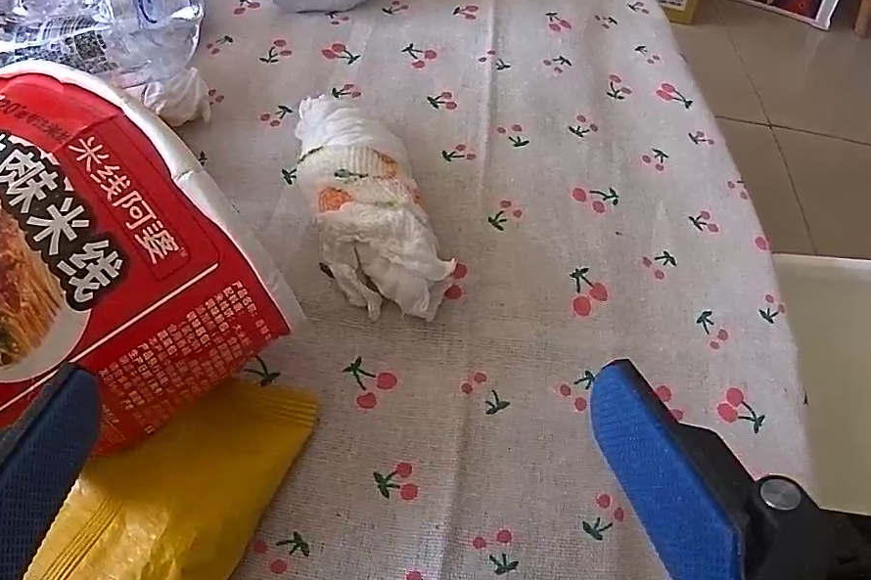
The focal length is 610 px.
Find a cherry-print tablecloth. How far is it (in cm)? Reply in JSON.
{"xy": [545, 170], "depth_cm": 21.6}
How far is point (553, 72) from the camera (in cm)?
25.1
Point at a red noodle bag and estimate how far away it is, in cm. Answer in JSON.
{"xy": [56, 248], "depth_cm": 12.7}
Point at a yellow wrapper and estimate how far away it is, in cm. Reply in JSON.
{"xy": [154, 552], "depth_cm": 12.3}
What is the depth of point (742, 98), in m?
0.70
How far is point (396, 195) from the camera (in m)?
0.18
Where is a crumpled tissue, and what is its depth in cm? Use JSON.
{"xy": [380, 209], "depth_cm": 17.6}
